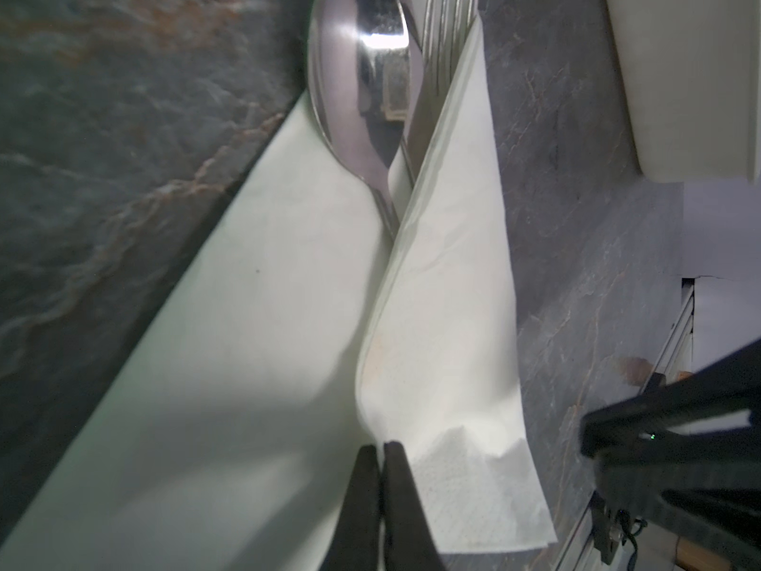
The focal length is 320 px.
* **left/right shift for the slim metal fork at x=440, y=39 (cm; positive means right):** 2.4
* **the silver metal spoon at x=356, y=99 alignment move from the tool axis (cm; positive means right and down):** (-0.3, -9.0)
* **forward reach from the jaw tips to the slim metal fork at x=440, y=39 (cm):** 6.8
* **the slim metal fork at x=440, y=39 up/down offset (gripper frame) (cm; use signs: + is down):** -10.7
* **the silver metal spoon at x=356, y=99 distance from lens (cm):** 8.5
